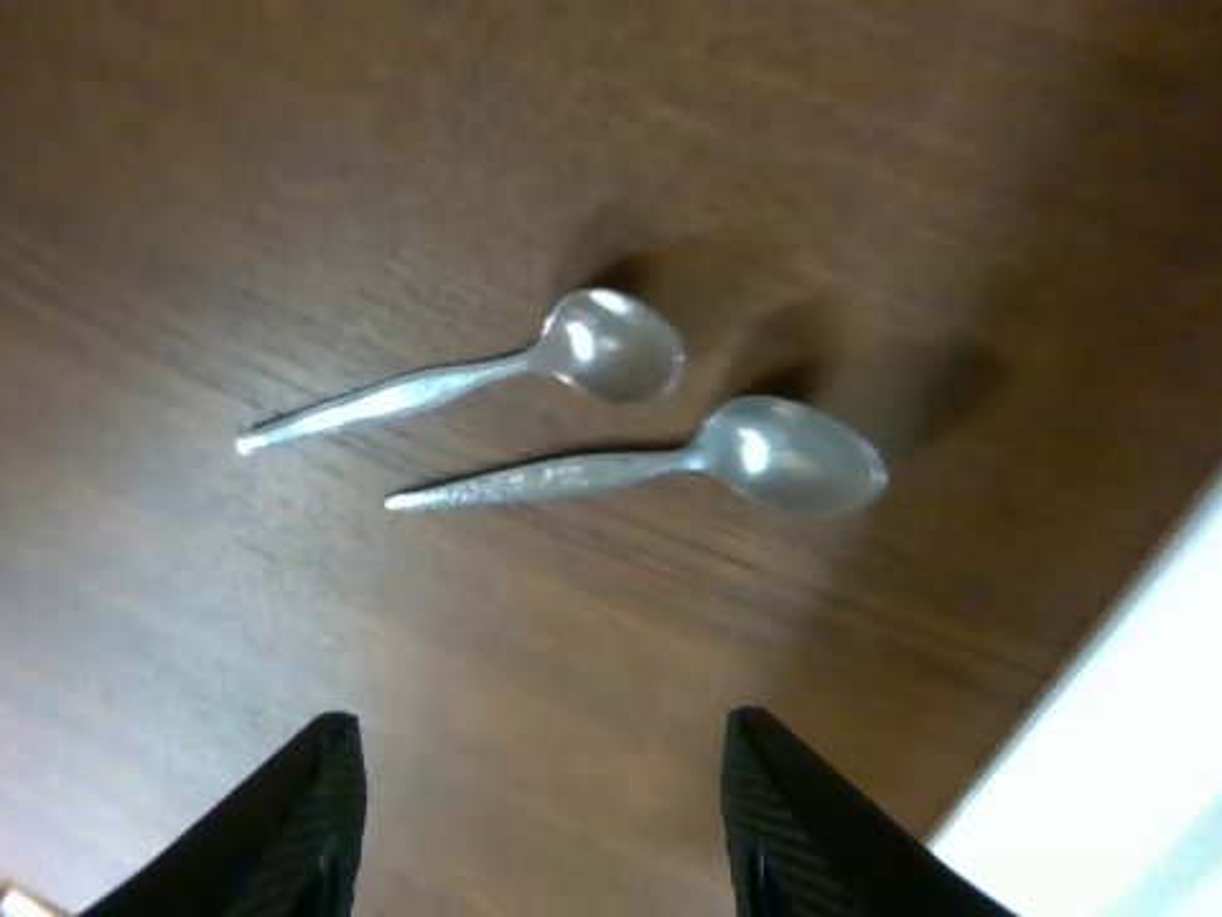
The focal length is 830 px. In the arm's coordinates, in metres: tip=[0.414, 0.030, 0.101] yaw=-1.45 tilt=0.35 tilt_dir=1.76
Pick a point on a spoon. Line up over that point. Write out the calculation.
Spoon: at (607, 347)
Spot straight below the gripper: (712, 403)
Error right in the picture: about -0.025 m
Error up in the picture: about 0.010 m
Picture right, in the arm's axes = (cos(yaw), sin(yaw)) = (cos(-1.45), sin(-1.45)) = (0.121, -0.993)
Picture up, in the arm's axes = (-sin(yaw), cos(yaw)) = (0.993, 0.121)
Move = error right * picture right + error up * picture up = -0.025 * (0.121, -0.993) + 0.010 * (0.993, 0.121) = (0.007, 0.026) m
Goal = tip + move = (0.414, 0.030) + (0.007, 0.026) = (0.421, 0.056) m
Length of the move = sqrt(0.007^2 + 0.026^2) = 0.027 m
Lined up already (within 0.02 m)? 0.027 >= 0.02, so no
